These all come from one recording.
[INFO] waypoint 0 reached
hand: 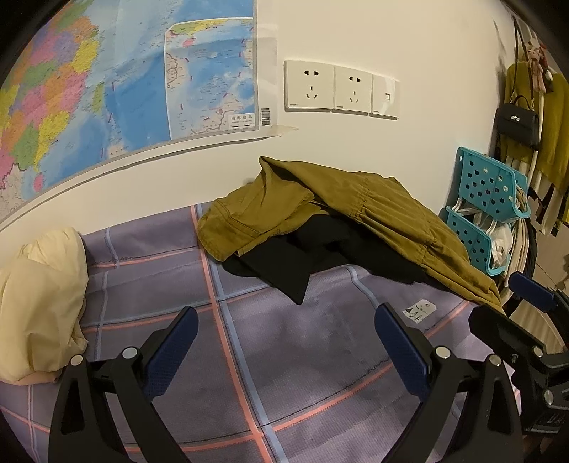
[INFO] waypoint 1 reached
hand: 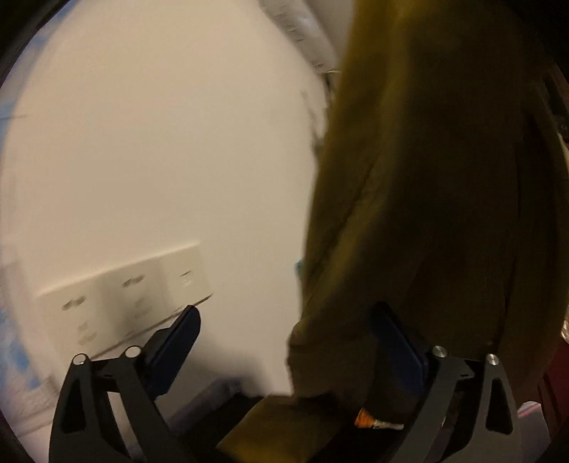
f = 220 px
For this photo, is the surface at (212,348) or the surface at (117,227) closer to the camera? the surface at (117,227)
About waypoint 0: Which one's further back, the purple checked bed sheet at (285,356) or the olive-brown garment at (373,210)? the olive-brown garment
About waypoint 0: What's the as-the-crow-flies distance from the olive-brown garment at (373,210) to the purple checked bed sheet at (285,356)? 20.2 cm
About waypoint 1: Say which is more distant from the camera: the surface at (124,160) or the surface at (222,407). the surface at (222,407)
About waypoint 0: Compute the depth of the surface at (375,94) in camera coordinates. 31.4 cm
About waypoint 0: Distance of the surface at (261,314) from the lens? 22.1 cm
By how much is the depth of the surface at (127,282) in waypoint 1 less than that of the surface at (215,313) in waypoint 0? 4.7 cm
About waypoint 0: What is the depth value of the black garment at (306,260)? 26.5 cm
